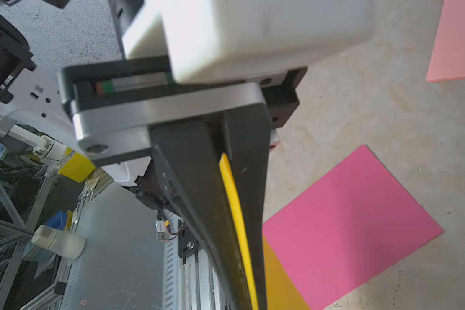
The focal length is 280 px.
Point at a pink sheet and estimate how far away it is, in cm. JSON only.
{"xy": [353, 224], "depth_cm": 35.4}
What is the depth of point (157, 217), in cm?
59.2
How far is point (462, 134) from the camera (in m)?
0.33
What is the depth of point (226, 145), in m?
0.11
